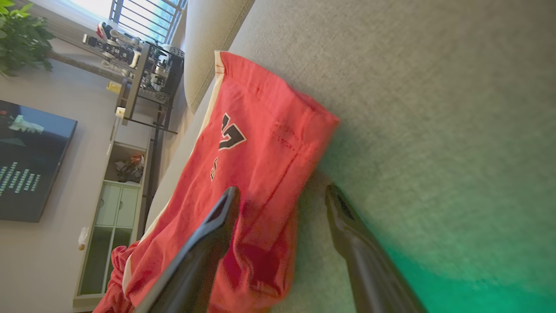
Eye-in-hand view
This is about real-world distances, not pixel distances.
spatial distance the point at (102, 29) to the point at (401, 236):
3854 mm
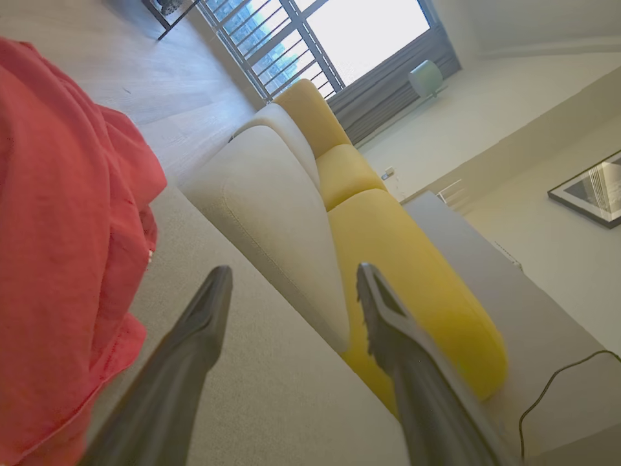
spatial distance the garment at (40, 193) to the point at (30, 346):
80 mm
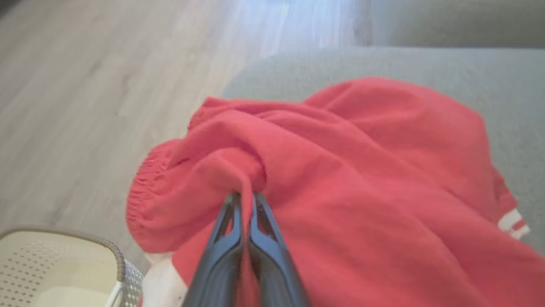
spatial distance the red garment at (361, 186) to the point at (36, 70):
1384 mm
